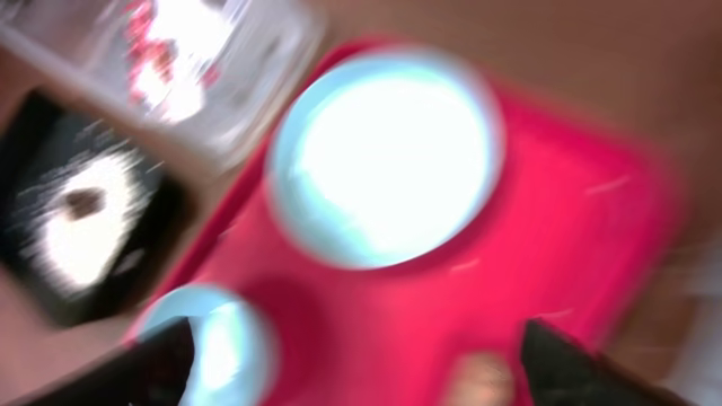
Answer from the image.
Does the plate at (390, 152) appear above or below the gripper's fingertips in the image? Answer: above
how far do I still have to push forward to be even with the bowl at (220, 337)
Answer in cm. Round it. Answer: 17 cm
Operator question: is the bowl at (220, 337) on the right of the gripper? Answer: nope
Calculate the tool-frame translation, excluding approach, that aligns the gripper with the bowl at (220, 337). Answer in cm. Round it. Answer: left: 12 cm, then down: 17 cm
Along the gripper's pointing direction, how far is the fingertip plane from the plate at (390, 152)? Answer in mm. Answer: 233 mm
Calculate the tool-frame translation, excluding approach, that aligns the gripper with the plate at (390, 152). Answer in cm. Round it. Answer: right: 3 cm, then down: 2 cm
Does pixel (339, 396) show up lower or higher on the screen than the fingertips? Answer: lower
